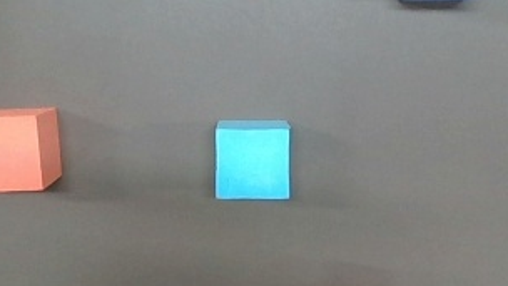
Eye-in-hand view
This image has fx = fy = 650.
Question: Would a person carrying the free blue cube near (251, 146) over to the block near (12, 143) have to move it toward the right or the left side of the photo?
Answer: left

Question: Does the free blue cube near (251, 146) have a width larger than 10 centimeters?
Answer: no

